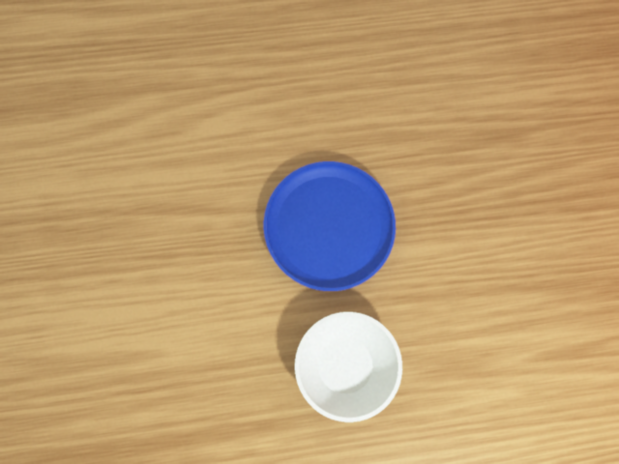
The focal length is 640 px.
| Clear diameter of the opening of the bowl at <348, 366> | 9.5 centimeters |
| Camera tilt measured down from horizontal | 79° |
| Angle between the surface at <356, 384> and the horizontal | 1° |
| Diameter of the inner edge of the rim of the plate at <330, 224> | 12.9 centimeters |
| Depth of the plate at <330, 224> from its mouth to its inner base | 1.1 centimeters |
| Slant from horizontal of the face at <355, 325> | 58° |
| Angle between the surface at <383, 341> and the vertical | 29° |
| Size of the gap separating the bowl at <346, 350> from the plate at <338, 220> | 2.9 centimeters |
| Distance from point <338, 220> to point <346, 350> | 13.3 centimeters |
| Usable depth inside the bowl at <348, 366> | 3.2 centimeters |
